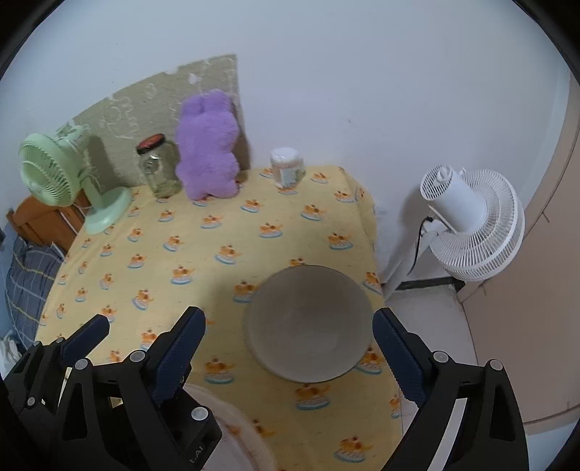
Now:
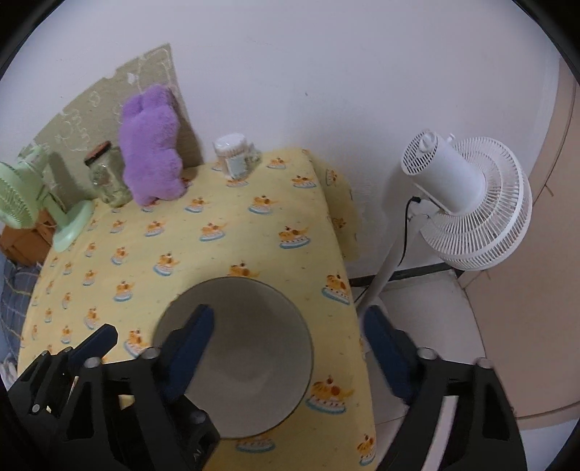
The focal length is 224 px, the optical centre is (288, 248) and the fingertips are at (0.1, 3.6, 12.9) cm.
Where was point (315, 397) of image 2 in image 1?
[360, 361]
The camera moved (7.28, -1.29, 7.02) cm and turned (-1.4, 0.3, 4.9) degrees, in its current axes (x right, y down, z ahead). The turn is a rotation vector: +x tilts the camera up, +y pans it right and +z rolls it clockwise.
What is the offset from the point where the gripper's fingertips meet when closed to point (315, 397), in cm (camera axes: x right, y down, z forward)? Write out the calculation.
Same point in image 1: (360, 361)
Lens distortion: too large to triangulate
Estimated depth ≈ 17.0 cm
Right of the camera ≈ 2.5 cm
Down from the camera ≈ 13.7 cm
From the fingertips = (right, down, depth) − fingertips = (2.5, 13.7, 17.0) − (0.1, 3.6, 12.9) = (2.4, 10.1, 4.1) cm
Between the fingers? no
